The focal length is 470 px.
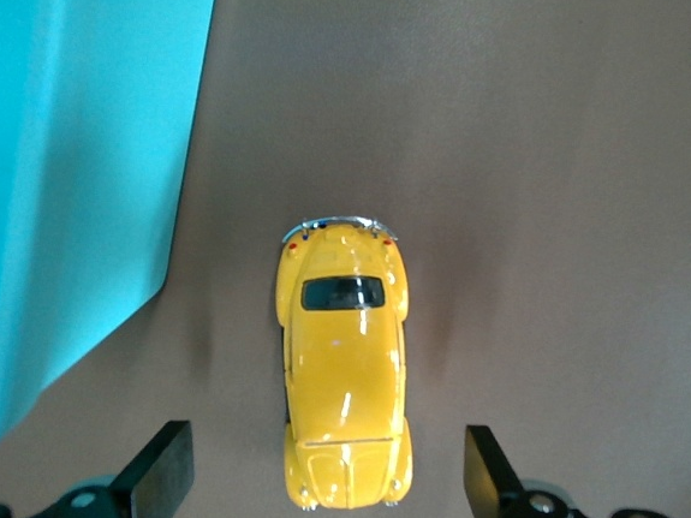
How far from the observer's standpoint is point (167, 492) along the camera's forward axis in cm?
13.2

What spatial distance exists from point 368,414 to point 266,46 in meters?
0.138

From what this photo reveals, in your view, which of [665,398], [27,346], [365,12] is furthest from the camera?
[665,398]

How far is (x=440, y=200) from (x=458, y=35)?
62mm

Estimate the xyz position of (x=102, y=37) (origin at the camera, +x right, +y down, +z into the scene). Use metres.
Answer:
(-0.043, -0.039, 0.085)

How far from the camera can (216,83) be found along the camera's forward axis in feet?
0.566

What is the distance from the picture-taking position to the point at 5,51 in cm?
6.4

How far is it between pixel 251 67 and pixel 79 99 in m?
0.102

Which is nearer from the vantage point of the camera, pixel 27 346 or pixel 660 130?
pixel 27 346

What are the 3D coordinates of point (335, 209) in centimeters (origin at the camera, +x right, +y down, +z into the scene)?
(-0.4, -1.9, 18.0)

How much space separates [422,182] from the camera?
0.592 feet

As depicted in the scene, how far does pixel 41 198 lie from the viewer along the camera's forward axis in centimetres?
7.6

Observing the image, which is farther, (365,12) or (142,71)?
(365,12)

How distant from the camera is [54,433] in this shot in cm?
18.6

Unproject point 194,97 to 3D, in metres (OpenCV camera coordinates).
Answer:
(-0.053, -0.057, 0.165)

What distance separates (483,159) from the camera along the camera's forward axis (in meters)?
0.180

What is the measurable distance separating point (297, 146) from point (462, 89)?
67 millimetres

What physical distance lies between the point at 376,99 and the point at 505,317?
3.99 inches

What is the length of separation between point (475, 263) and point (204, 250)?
0.349 feet

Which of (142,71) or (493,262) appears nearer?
(142,71)

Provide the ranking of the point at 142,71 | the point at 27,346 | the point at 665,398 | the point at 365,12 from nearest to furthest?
the point at 27,346, the point at 142,71, the point at 365,12, the point at 665,398

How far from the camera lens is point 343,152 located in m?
0.178

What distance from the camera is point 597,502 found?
202mm
